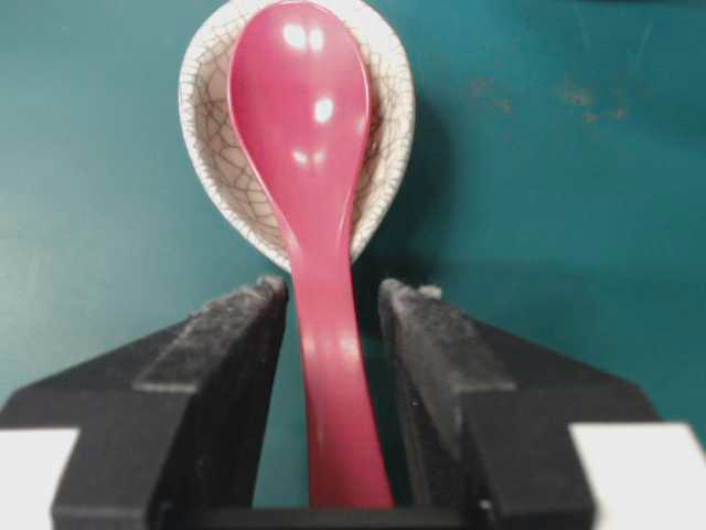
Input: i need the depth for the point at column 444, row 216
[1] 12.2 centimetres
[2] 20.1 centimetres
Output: [2]
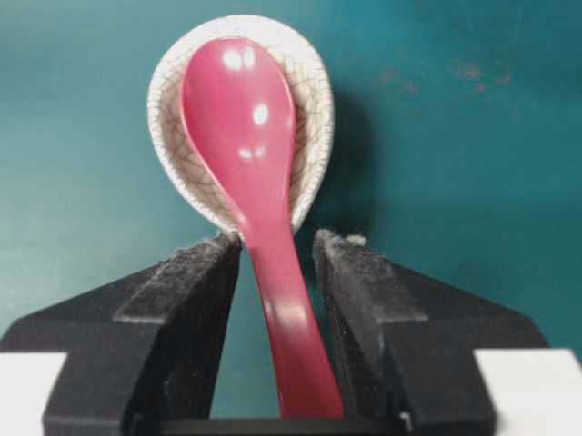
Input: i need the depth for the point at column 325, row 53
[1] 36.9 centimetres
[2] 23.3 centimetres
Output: [2]
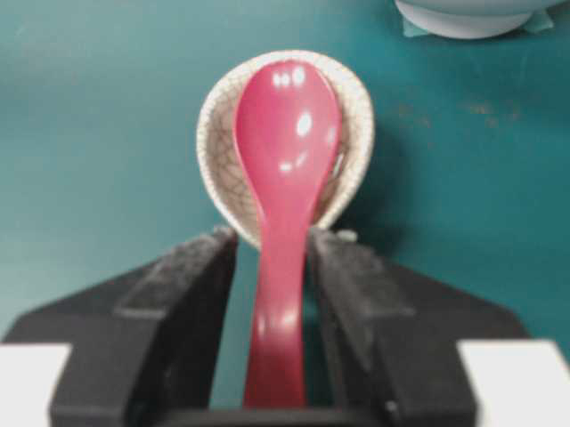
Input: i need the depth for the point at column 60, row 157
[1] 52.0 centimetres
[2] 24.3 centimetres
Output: [2]
